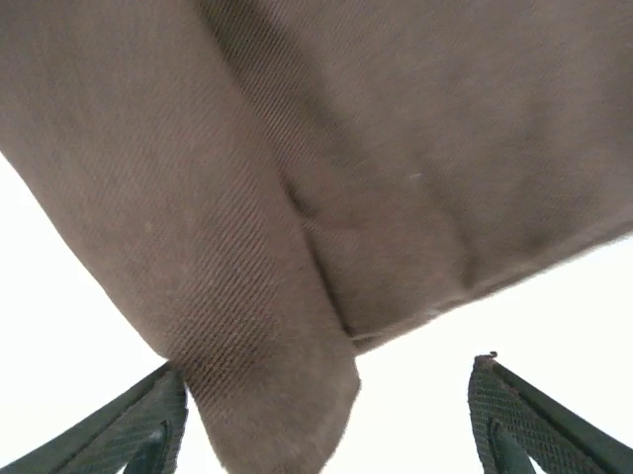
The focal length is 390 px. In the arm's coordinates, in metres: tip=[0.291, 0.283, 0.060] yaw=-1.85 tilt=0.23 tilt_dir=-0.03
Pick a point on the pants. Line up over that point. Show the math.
Pants: pixel (277, 415)
Where the gripper would land: (332, 316)
Offset right in the picture ≈ -0.012 m
Offset up in the picture ≈ -0.009 m
Picture right, in the arm's axes = (cos(yaw), sin(yaw)) = (cos(-1.85), sin(-1.85)) = (-0.276, -0.961)
Picture up, in the arm's axes = (-sin(yaw), cos(yaw)) = (0.961, -0.276)
Move = offset right × picture right + offset up × picture up = -0.012 × (-0.276, -0.961) + (-0.009) × (0.961, -0.276) = (-0.005, 0.014) m
New position = tip + move = (0.291, 0.283) + (-0.005, 0.014) = (0.286, 0.297) m
Distance to move = √((-0.005)² + 0.014²) = 0.015 m
Lined up before moving (within 0.02 m)? 0.015 < 0.02, so yes
